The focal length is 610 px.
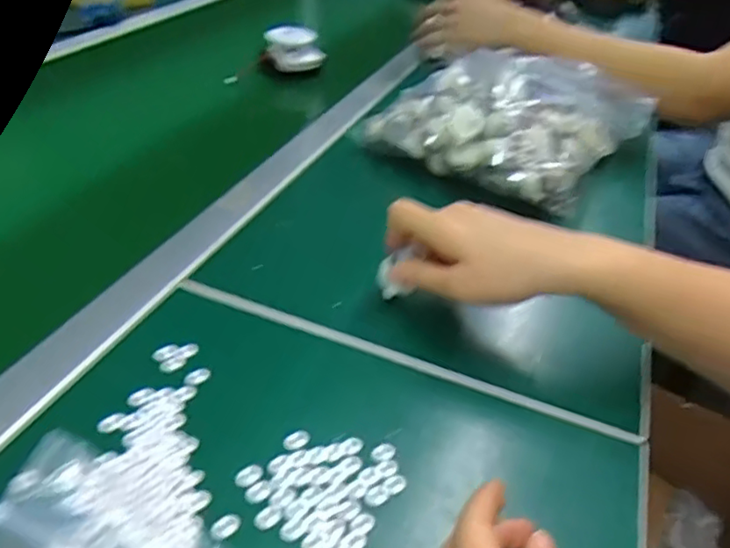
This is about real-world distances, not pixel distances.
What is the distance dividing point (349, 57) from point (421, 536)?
5.495 feet

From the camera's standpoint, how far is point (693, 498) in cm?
101.5

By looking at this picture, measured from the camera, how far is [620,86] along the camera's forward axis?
0.69 m

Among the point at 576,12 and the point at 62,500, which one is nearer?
the point at 62,500

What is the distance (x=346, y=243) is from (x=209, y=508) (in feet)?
1.31

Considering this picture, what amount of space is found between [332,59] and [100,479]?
1667 millimetres

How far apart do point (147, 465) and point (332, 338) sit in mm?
152

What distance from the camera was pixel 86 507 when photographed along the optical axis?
31.5 cm

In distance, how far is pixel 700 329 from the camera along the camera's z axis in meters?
0.38

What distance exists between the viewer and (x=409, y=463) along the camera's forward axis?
0.36 meters

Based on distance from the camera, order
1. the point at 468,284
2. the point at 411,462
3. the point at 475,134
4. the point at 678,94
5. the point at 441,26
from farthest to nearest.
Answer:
the point at 441,26
the point at 678,94
the point at 475,134
the point at 468,284
the point at 411,462

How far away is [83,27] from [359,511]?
2.926 feet

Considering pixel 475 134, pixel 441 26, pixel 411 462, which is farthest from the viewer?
pixel 441 26

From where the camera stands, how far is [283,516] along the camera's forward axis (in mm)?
324

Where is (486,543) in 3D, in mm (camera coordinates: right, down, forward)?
(52, 116, 262)

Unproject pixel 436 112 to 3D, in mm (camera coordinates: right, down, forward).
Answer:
(70, -158, 599)

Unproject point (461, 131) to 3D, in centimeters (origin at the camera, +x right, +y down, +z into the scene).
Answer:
(9.4, -13.9, 59.3)

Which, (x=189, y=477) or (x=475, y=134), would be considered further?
(x=475, y=134)

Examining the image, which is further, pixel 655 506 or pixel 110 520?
pixel 655 506

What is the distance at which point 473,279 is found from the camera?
15.98 inches

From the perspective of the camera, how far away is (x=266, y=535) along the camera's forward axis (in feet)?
1.04

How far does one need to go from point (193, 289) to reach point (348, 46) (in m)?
1.46

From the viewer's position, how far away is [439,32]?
85.3cm
